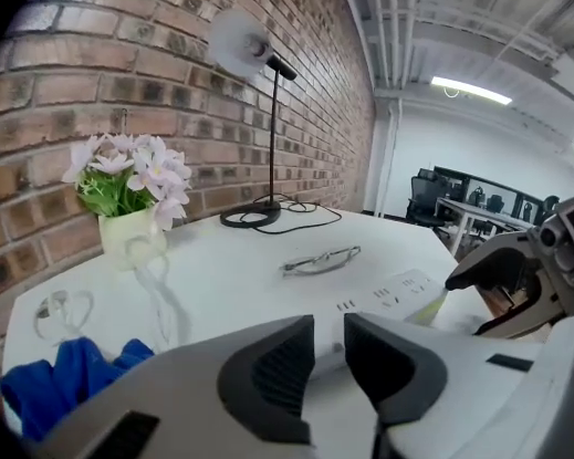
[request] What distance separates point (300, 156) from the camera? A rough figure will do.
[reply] Approx. 78 centimetres
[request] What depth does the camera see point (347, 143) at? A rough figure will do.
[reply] Approx. 141 centimetres
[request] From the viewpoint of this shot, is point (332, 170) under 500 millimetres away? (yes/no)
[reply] No
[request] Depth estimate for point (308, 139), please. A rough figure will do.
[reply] Approx. 80 centimetres
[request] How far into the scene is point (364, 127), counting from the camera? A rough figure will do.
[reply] Approx. 193 centimetres
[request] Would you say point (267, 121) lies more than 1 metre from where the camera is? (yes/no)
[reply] No
